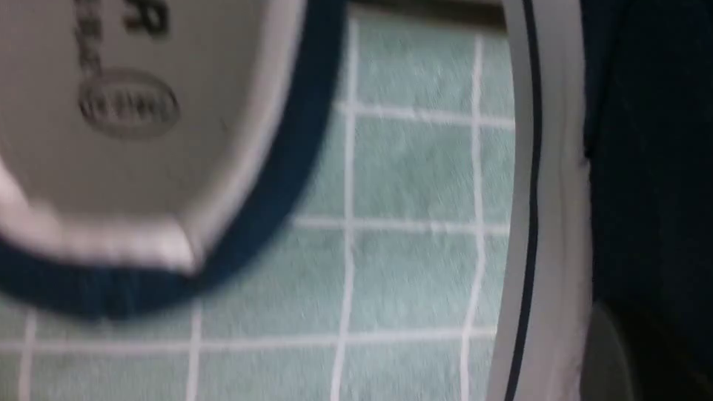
Prompt: Guess how far the spot at (385,80) is from the lens. No need to be exact.
Response: 24 centimetres

Prompt: I'm trying to figure out if the spot at (356,228) or the spot at (686,344) is closer to the camera. Which?
Response: The spot at (686,344)

Prompt: What's the distance from my viewpoint to the spot at (614,308)? No need to be exact.
Response: 11 centimetres

